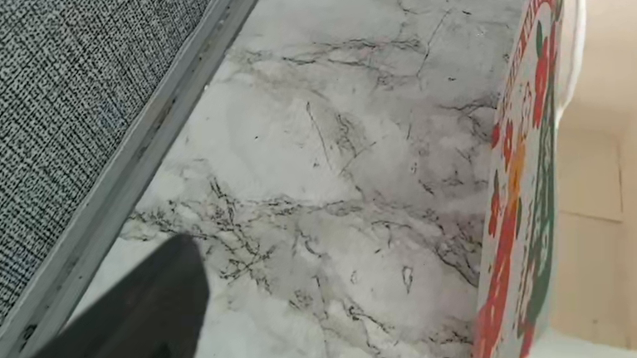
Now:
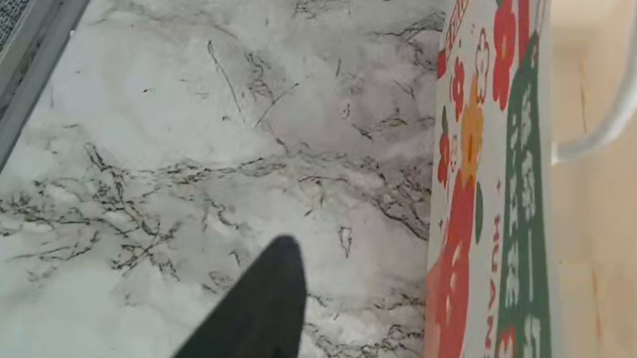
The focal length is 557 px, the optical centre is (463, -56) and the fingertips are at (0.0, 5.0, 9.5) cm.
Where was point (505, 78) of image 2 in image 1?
[540, 110]
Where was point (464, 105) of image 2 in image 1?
[512, 152]
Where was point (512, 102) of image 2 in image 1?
[544, 128]
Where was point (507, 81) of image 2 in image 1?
[541, 112]
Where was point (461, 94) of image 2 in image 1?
[509, 146]
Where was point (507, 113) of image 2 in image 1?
[541, 136]
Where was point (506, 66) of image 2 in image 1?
[541, 100]
